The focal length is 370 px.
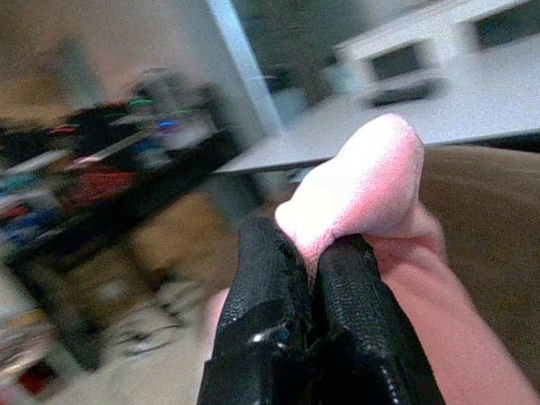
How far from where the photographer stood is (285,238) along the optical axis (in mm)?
78

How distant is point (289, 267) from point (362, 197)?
0.026 metres

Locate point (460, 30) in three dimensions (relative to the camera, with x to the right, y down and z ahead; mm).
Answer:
(550, -498, 1046)

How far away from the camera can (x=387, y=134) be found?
9.4 cm

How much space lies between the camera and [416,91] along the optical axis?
2.844ft

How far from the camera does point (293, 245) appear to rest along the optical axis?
7.7 centimetres

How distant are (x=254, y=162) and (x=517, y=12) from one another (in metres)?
0.787

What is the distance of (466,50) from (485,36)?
0.058 metres

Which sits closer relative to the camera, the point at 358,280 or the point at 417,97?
the point at 358,280

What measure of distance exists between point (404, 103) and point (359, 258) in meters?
0.935

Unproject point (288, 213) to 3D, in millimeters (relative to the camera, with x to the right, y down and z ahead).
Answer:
(4, 2, 86)

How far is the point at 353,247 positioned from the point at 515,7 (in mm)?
1176

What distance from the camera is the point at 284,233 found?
0.262ft

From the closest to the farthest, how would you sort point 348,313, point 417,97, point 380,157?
point 348,313 → point 380,157 → point 417,97

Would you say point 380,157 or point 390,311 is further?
point 380,157

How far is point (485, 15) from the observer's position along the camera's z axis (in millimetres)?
988

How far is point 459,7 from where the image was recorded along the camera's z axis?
1.023 m

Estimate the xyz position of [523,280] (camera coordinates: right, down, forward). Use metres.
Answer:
(0.265, 0.082, 0.380)

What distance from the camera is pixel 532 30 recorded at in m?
0.933

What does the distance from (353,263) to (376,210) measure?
0.018 meters

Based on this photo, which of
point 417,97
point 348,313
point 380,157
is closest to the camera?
point 348,313

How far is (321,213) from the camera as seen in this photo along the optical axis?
82mm

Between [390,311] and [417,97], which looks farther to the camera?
[417,97]
